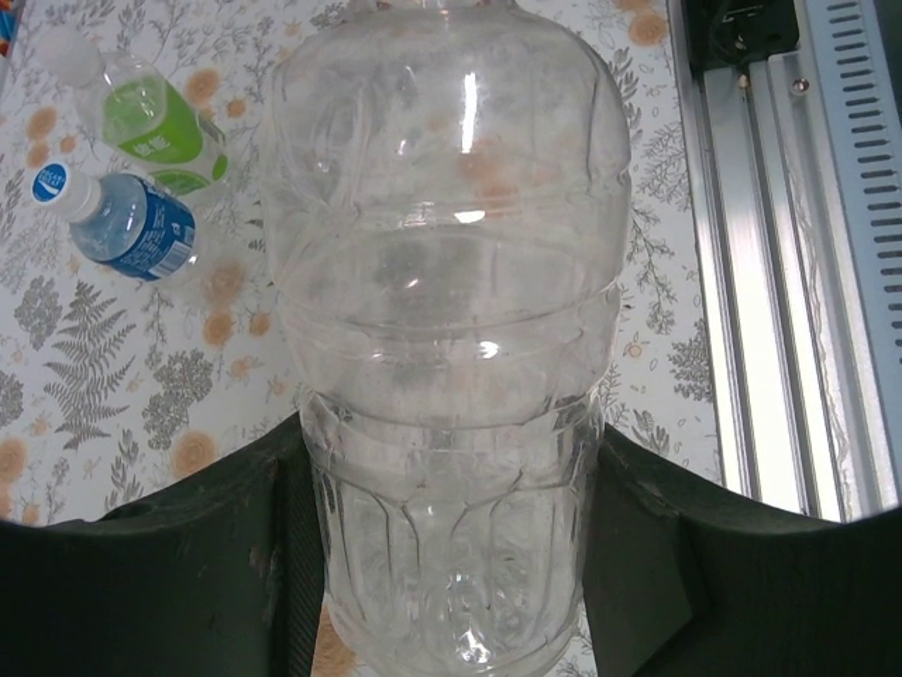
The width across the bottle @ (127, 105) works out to 64 millimeters.
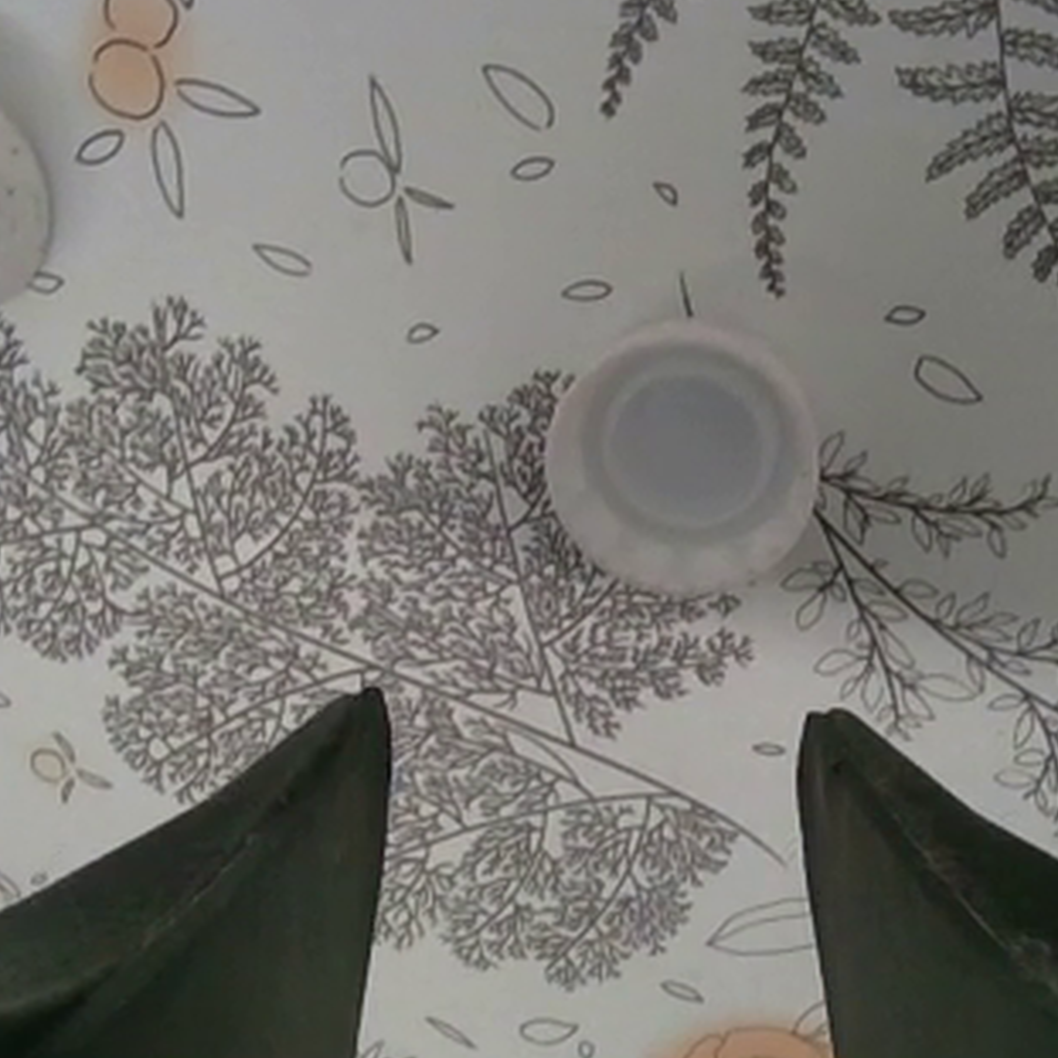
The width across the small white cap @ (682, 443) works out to 34 millimeters.
